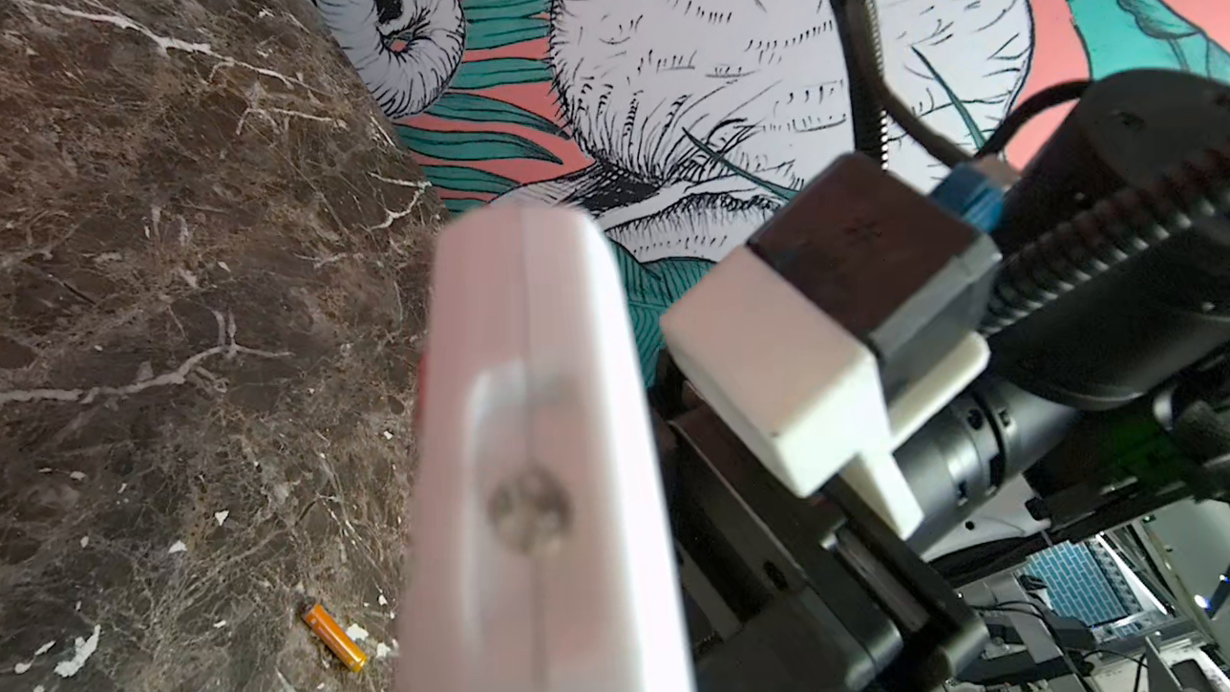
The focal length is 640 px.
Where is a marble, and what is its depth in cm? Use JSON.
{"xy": [40, 211], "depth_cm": 34.3}
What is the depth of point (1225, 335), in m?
0.142
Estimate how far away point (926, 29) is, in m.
0.651
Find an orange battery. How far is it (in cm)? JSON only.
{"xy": [321, 621], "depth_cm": 34.9}
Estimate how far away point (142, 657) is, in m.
0.277
